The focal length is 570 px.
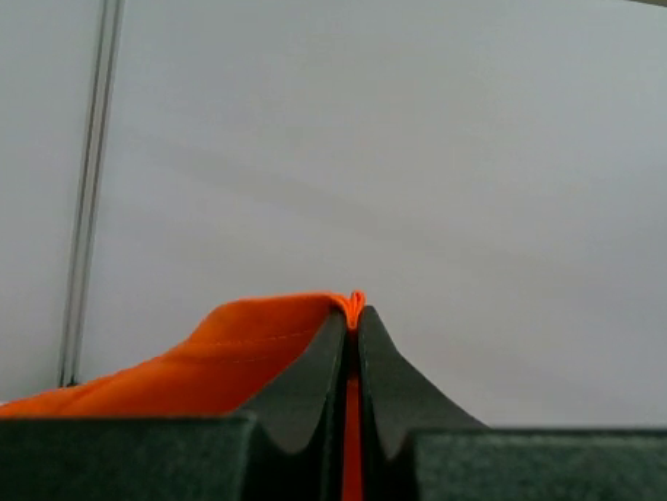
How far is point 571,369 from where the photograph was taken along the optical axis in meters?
0.85

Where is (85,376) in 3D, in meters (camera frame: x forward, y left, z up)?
(1.255, 0.540, -0.274)

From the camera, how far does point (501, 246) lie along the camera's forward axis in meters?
0.86

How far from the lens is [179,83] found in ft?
3.40

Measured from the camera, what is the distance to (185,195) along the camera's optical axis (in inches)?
42.18

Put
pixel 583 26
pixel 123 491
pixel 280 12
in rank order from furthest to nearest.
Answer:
pixel 280 12, pixel 583 26, pixel 123 491

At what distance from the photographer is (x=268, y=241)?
3.339 ft

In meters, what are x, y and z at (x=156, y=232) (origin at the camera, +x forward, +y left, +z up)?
(1.113, 0.342, 0.036)

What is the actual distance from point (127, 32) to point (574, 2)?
2.552 ft

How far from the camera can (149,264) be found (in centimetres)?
113.3

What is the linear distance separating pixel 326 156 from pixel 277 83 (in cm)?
15.1

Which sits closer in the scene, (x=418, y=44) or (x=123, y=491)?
(x=123, y=491)

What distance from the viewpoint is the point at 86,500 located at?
0.03 metres

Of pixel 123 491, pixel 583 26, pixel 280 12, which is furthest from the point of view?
pixel 280 12

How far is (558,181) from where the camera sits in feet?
2.66

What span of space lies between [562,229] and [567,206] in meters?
0.04

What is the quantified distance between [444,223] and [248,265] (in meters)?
0.37

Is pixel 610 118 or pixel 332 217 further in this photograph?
pixel 332 217

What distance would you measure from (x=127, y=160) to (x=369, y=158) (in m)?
0.49

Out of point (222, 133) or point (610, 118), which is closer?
point (610, 118)

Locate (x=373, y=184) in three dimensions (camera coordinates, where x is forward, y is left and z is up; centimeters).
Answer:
(92.4, -6.6, 10.8)

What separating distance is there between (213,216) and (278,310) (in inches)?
36.11

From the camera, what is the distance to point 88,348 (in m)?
1.24
